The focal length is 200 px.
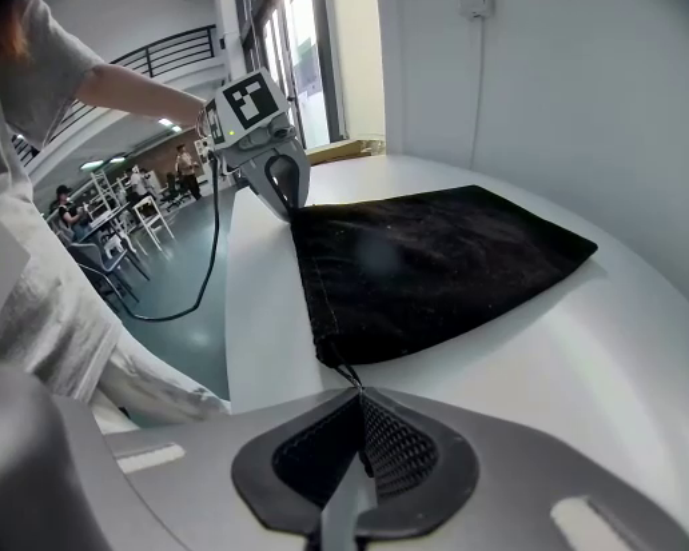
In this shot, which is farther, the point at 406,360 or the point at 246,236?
the point at 246,236

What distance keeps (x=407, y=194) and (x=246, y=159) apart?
27.1 cm

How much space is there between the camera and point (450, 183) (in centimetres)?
38.8

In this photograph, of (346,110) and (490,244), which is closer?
(490,244)

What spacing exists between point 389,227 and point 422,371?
6.96 inches

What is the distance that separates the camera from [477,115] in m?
0.433

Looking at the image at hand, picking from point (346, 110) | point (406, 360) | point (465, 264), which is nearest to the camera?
point (406, 360)

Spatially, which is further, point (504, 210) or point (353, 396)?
point (504, 210)

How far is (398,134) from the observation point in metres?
0.712

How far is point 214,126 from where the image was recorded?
7.18 inches

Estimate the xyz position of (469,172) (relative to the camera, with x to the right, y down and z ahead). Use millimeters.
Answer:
(336, -287, 464)

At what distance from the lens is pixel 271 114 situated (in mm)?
195

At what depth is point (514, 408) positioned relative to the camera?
85 mm

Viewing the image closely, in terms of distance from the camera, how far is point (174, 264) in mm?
2019

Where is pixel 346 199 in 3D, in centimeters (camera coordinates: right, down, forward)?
(0.3, -14.1, 36.2)

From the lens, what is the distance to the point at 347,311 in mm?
154

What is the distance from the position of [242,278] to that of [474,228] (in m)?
0.292

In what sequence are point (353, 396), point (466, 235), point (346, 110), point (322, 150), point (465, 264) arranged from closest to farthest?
point (353, 396) < point (465, 264) < point (466, 235) < point (322, 150) < point (346, 110)

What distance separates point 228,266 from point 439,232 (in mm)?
272

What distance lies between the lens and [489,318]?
0.444 ft

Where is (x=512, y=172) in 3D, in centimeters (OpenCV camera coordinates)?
(46.5, -29.9, 43.0)

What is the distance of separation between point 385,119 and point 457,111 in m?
0.333
